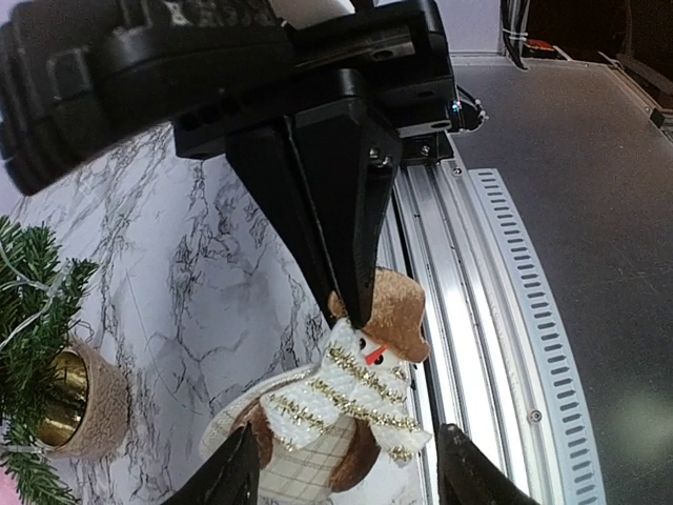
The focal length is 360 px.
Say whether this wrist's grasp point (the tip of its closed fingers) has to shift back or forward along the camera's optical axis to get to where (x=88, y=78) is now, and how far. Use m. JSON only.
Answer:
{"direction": "back", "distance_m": 0.066}

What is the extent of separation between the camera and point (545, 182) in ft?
1.22

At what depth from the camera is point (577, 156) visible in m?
0.39

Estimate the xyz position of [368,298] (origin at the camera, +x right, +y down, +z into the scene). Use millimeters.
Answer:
(9, 14, 128)

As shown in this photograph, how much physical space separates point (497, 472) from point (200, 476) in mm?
66

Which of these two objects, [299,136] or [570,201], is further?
[570,201]

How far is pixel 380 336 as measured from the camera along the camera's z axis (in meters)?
0.14

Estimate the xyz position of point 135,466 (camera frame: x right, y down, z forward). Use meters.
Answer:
(-0.189, 0.188, 0.247)

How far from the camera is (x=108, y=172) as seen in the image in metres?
0.50

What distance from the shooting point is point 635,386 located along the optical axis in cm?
23.2

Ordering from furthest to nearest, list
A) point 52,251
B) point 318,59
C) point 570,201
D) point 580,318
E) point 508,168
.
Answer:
point 508,168, point 570,201, point 580,318, point 52,251, point 318,59

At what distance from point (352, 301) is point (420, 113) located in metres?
0.08

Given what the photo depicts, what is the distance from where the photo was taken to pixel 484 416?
0.814 feet

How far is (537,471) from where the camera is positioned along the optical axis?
215mm

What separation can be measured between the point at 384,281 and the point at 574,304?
250 mm

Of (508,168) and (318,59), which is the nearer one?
(318,59)

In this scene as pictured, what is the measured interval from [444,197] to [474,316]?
0.464 feet

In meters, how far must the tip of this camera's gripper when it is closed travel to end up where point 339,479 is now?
0.06

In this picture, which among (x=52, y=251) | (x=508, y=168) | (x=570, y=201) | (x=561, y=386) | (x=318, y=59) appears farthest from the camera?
(x=508, y=168)

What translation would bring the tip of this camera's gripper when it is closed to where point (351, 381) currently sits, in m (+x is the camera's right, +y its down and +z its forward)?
(0.002, -0.011, 0.025)

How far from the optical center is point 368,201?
0.14m

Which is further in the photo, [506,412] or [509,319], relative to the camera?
[509,319]

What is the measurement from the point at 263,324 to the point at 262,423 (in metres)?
0.21

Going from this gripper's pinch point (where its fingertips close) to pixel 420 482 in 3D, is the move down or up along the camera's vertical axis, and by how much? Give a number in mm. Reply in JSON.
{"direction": "down", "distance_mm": 113}

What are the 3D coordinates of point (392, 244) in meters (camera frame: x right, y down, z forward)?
(0.049, -0.015, 0.349)

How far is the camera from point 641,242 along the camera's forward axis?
0.31 metres
